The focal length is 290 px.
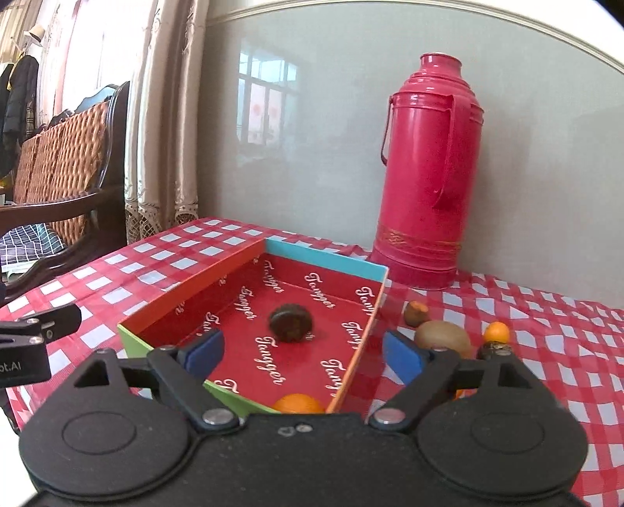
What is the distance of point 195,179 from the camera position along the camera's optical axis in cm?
66.5

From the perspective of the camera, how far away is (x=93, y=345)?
0.230 metres

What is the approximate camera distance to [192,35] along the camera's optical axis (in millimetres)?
496

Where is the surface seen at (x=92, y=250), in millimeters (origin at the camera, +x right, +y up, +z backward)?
(-613, 39, -672)

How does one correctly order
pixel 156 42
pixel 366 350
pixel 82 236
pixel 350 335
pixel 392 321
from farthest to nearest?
pixel 82 236 > pixel 156 42 > pixel 392 321 > pixel 350 335 > pixel 366 350

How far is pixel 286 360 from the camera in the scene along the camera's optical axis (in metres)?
0.259

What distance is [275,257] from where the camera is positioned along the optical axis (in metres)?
0.388

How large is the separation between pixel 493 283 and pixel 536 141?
28.8 cm

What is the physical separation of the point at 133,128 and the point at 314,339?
0.645 meters

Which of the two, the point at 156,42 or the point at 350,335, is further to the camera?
the point at 156,42

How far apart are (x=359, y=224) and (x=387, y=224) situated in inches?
6.01

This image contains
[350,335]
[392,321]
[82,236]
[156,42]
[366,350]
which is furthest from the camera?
[82,236]

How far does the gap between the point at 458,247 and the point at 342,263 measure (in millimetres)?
199

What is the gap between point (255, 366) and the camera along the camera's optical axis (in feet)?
0.807

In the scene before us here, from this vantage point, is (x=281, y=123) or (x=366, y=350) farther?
(x=281, y=123)

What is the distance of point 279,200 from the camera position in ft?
2.105

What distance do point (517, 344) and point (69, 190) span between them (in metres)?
1.197

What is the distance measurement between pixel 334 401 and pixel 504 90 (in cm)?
58.1

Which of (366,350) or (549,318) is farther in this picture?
(549,318)

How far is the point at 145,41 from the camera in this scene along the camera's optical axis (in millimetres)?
474

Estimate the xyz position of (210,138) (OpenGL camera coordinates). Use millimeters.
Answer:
(-243, 321, -667)

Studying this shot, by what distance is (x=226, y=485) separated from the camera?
3.7 centimetres

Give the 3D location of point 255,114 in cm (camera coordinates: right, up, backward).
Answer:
(-11.5, 34.2, -59.9)
